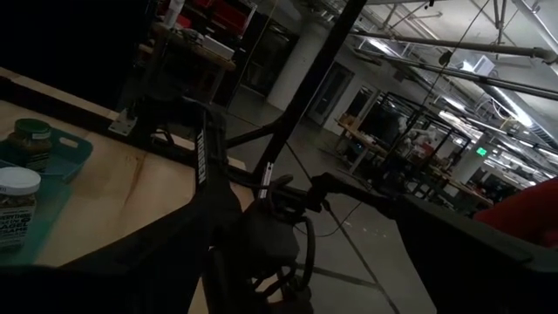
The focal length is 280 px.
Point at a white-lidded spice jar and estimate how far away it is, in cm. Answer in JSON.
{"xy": [20, 179], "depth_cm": 34.9}
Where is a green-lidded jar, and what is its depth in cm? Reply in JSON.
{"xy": [28, 142], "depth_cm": 44.4}
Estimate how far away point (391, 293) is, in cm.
226.9
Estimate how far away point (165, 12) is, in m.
2.490
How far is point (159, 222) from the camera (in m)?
0.079
